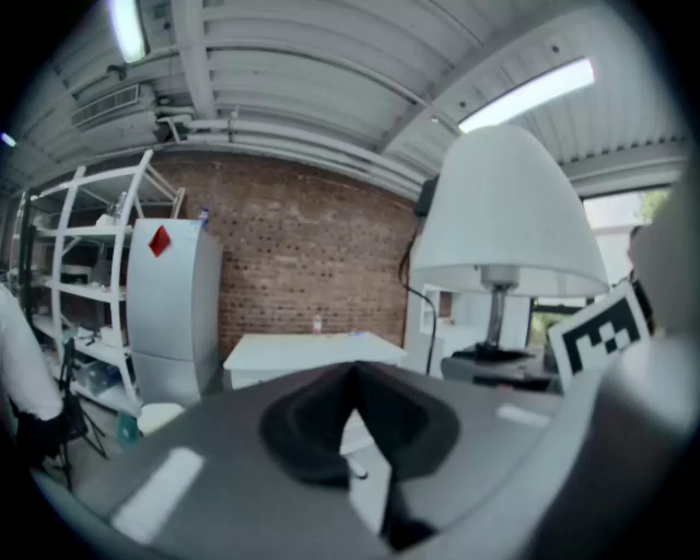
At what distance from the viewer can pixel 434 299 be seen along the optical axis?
75.08 inches

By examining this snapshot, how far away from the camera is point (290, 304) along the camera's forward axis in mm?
1514

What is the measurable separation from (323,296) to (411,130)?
1839mm

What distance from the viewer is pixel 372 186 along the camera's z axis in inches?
76.51

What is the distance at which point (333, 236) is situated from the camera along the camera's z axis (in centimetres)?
170.8

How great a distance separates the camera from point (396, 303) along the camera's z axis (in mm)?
2027

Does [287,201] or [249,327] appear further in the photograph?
[287,201]

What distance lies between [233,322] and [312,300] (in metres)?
0.773

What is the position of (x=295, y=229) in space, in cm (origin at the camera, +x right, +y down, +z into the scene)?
(-55.3, -49.8, 155.3)

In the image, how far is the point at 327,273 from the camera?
1.675 meters

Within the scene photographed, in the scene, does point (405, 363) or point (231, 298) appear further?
point (405, 363)

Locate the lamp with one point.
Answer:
(506,219)

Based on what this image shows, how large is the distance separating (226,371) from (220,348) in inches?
9.16

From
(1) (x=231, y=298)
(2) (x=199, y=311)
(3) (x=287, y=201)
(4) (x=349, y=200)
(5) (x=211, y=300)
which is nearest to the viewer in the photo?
(2) (x=199, y=311)

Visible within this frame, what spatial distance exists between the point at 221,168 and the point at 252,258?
1.032 m

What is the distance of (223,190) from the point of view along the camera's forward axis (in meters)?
1.254

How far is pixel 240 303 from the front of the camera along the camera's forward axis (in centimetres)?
132.2

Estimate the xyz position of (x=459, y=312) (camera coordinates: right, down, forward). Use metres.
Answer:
(1.711, 0.525, 2.307)
